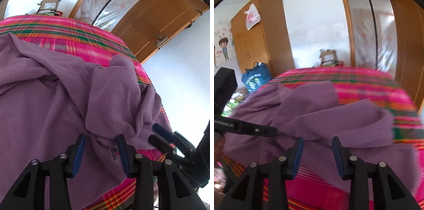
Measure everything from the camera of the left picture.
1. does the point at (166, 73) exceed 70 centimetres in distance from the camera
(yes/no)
yes
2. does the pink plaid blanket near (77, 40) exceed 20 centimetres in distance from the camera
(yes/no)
yes
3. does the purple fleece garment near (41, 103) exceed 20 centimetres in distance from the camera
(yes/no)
no
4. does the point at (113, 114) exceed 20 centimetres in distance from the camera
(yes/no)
no
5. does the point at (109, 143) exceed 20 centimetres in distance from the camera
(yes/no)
no
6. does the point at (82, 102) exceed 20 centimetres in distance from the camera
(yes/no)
no
